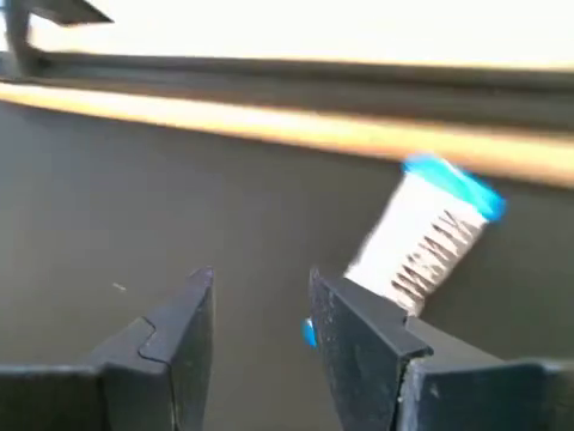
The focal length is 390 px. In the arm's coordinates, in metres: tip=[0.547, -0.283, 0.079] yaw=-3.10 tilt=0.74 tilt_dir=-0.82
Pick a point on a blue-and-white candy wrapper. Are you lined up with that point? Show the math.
Blue-and-white candy wrapper: pixel (443, 207)
Going straight down, the gripper lands at: (339, 283)
Offset right in the picture ≈ 0.043 m
Offset up in the picture ≈ 0.027 m
Picture right, in the arm's axes = (cos(yaw), sin(yaw)) = (cos(-3.10), sin(-3.10)) = (-0.999, -0.042)
Picture up, in the arm's axes = (-sin(yaw), cos(yaw)) = (0.042, -0.999)
Move = offset right * picture right + offset up * picture up = 0.043 * (-0.999, -0.042) + 0.027 * (0.042, -0.999) = (-0.042, -0.029) m
Goal = tip + move = (0.547, -0.283) + (-0.042, -0.029) = (0.505, -0.312) m
Length of the move = sqrt((-0.042)^2 + (-0.029)^2) = 0.051 m
Lined up (within 0.02 m)? 0.051 >= 0.02, so no
